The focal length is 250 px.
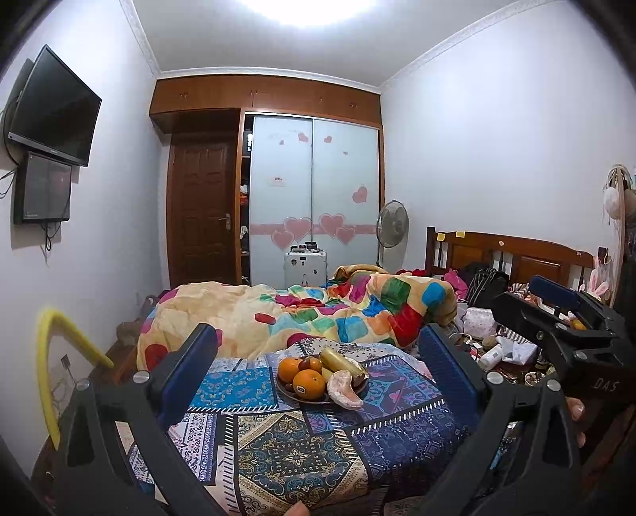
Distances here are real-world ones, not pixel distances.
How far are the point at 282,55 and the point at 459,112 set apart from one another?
1700mm

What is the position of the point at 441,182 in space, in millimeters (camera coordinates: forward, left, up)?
(1733, -992, 596)

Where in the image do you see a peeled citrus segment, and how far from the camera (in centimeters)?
(345, 389), 39.3 centimeters

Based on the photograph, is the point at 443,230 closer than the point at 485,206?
No

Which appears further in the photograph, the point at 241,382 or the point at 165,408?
the point at 241,382

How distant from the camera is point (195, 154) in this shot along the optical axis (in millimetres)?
2520

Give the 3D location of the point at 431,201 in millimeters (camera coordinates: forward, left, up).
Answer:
(1885, -955, 462)

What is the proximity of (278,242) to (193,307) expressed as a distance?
5.090 ft

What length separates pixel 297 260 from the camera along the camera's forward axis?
2.059 metres

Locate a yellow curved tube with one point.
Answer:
(43,357)

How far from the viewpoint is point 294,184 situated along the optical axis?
233.5 cm

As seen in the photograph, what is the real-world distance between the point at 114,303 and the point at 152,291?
89.3cm

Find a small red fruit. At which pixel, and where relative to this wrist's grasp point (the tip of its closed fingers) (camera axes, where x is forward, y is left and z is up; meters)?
(314, 363), offset (0.333, 0.008, -0.184)

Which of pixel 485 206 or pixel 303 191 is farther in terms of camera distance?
pixel 303 191

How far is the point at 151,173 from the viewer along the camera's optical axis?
2.123 m

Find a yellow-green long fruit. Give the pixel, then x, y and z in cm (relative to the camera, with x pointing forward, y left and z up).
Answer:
[338, 359], at (46.9, -4.0, -21.3)

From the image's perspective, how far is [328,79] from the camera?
2.199 meters

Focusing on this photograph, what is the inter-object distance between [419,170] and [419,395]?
80.02 inches

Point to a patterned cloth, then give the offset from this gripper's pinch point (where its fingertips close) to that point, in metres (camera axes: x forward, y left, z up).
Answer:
(294,449), offset (0.157, 0.037, -0.262)

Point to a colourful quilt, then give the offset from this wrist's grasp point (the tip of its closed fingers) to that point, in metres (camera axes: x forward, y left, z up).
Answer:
(318, 314), offset (0.851, 0.001, -0.202)

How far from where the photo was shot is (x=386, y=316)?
0.918 metres

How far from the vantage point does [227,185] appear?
2678 millimetres

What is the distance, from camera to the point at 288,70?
6.732 ft
